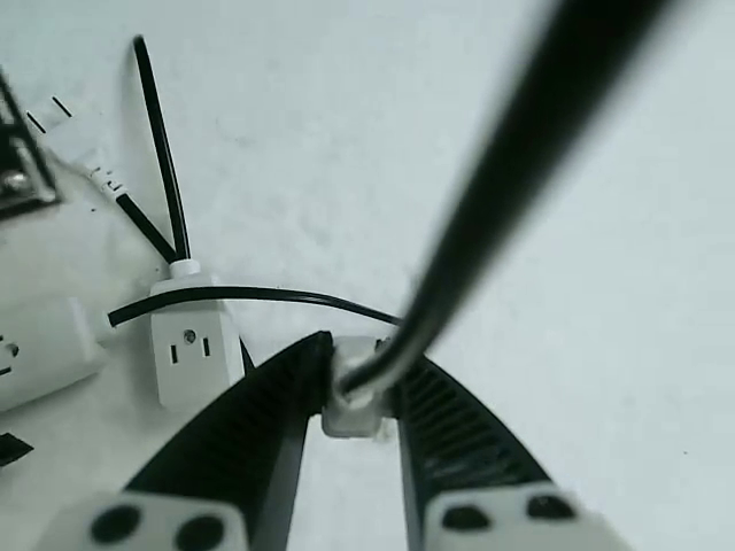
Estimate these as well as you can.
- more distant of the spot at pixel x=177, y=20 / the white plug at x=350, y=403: the spot at pixel x=177, y=20
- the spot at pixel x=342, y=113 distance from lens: 26cm
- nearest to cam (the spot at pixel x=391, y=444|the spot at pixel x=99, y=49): the spot at pixel x=391, y=444
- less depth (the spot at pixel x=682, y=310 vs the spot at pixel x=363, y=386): the spot at pixel x=363, y=386
